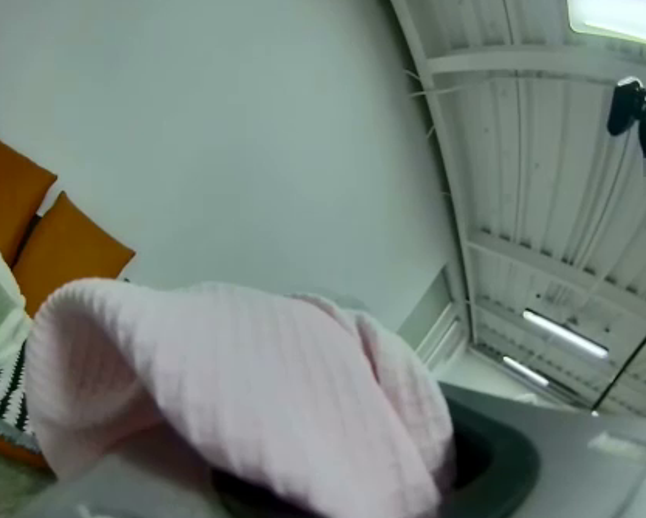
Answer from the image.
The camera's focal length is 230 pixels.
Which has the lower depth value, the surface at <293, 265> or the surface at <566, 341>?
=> the surface at <293, 265>
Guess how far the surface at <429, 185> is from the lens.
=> 6.3ft
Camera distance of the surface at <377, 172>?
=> 5.1ft
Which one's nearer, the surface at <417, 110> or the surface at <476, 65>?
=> the surface at <476, 65>
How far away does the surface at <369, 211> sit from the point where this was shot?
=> 5.4ft
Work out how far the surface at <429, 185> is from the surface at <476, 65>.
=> 3.6ft
